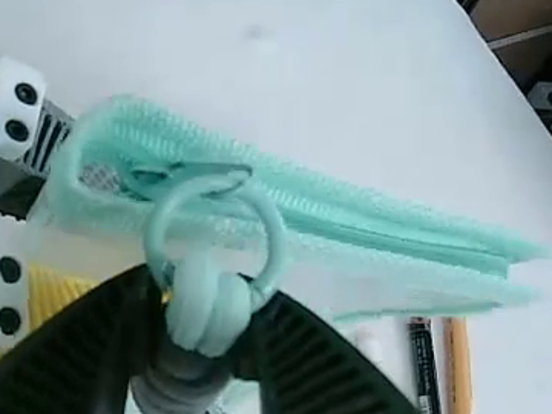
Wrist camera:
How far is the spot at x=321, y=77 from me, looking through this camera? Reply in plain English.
0.474 m from the camera.
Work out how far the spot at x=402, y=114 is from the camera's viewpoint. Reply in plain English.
Approximately 0.486 m.
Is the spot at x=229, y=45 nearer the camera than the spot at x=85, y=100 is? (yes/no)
No.
